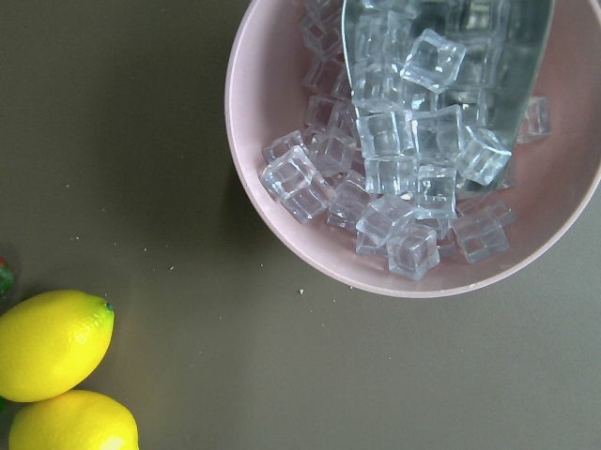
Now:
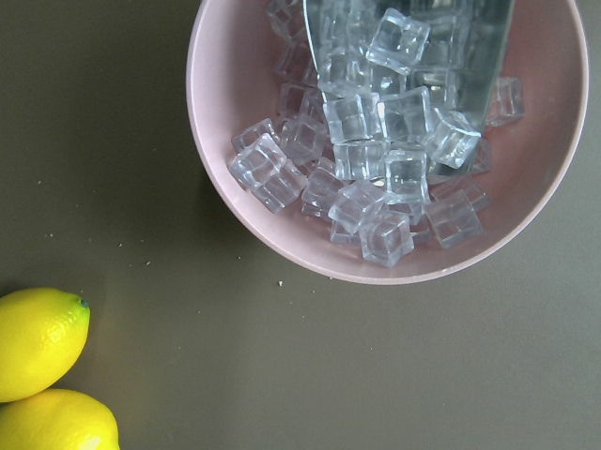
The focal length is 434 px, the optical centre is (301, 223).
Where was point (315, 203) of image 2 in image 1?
[340, 215]
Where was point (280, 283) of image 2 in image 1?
[301, 291]
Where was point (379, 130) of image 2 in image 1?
[411, 146]
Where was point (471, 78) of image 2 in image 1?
[504, 97]
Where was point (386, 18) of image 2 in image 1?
[423, 38]
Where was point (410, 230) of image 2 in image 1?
[437, 244]
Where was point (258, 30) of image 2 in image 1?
[291, 43]
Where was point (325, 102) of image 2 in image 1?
[358, 117]
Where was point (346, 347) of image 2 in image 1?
[365, 356]
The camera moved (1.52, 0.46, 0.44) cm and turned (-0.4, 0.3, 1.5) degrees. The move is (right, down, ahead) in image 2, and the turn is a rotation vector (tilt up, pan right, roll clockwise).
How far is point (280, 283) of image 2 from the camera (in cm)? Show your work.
In image 1: (301, 291)
Lens distortion: small
With the camera's turn undone = (301, 291) rotated by (0.4, -0.3, -1.5) degrees = (300, 288)
Shift in x = 300 - 280 = 20 px
Pixels from centre = 300 - 301 = -1 px
Depth = (focal length * move right - pixels from centre * move ahead) / shift = (434 * 1.52 - (-1) * 0.44) / 20 = (659.68 - (-0.44)) / 20 = 660.12 / 20 = 33.0 cm
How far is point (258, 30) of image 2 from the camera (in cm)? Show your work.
In image 1: (291, 43)
Lens distortion: small
With the camera's turn undone = (291, 43) rotated by (0.4, -0.3, -1.5) degrees = (284, 40)
Shift in x = 284 - 258 = 26 px
Pixels from centre = 284 - 301 = -17 px
Depth = (focal length * move right - pixels from centre * move ahead) / shift = (434 * 1.52 - (-17) * 0.44) / 26 = (659.68 - (-7.48)) / 26 = 667.16 / 26 = 25.7 cm
